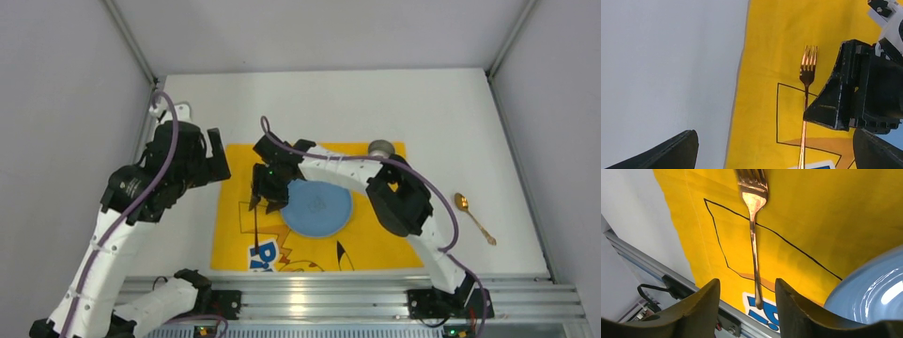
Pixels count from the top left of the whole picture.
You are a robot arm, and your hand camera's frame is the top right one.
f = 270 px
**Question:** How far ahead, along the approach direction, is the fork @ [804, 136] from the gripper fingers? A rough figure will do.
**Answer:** ~0.15 meters

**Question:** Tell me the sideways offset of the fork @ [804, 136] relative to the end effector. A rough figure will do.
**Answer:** 0.05 meters right

